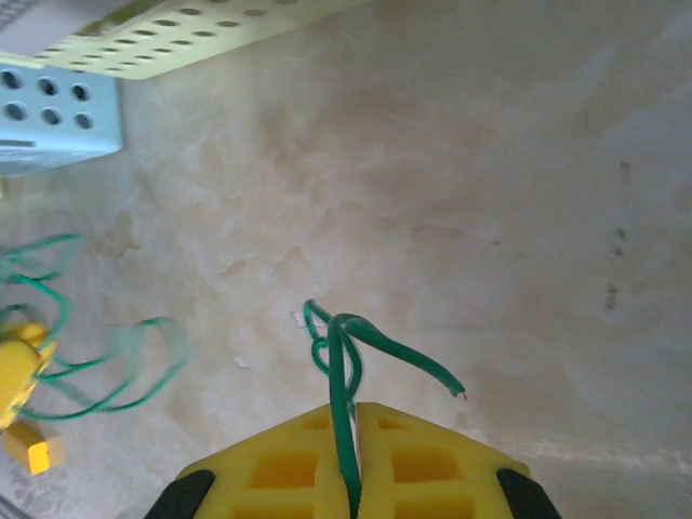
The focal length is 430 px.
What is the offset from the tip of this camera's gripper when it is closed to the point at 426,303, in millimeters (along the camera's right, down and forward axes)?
(26, -22, 50)

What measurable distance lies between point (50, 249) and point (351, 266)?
0.314 metres

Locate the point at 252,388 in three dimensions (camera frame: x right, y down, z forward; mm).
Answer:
(-46, 61, 208)

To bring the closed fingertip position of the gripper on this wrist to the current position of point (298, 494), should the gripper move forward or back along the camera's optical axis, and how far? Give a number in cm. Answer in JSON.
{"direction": "back", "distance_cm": 3.5}

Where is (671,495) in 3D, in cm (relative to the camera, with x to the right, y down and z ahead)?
(8.3, 5.9, 10.8)

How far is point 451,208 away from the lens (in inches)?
5.28

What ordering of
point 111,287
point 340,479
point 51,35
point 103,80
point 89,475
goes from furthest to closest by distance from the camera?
point 89,475 > point 111,287 > point 103,80 > point 51,35 > point 340,479

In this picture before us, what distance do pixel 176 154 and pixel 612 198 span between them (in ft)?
0.652

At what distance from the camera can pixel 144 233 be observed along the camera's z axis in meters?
0.253

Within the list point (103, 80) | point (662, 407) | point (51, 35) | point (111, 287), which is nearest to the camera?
point (662, 407)

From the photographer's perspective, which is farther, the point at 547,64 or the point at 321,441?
the point at 547,64

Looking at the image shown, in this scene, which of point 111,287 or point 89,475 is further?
point 89,475

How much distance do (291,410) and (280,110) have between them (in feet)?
0.428

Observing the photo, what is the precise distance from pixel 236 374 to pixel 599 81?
0.191 meters

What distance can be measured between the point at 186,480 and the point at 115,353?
0.279 metres

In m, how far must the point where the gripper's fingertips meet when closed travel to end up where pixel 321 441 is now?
0.022

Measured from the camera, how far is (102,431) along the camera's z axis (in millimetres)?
333

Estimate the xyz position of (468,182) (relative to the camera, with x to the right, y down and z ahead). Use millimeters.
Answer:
(37, -25, 130)

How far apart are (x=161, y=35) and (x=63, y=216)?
0.741 feet

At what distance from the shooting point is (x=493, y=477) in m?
0.062

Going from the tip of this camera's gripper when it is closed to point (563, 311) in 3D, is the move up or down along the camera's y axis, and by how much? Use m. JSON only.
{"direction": "up", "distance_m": 0.022}

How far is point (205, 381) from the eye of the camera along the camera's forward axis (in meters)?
0.233

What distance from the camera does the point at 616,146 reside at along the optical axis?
0.346 feet

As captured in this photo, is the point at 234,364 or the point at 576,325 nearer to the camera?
the point at 576,325

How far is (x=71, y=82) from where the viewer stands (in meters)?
0.224

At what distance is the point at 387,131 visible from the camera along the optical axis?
14.4 centimetres

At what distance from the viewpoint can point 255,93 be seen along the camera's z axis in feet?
0.593
